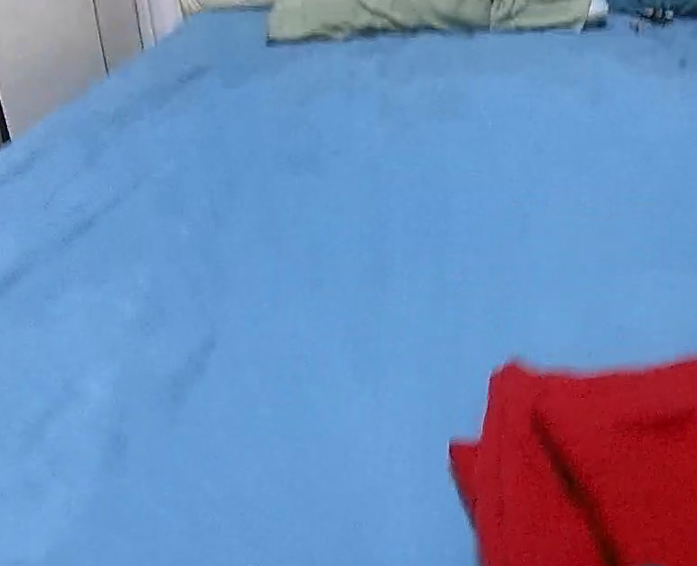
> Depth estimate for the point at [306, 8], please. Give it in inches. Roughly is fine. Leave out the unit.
49
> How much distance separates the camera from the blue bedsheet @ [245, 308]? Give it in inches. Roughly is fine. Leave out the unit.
16
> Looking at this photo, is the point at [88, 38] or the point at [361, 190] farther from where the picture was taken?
point at [88, 38]
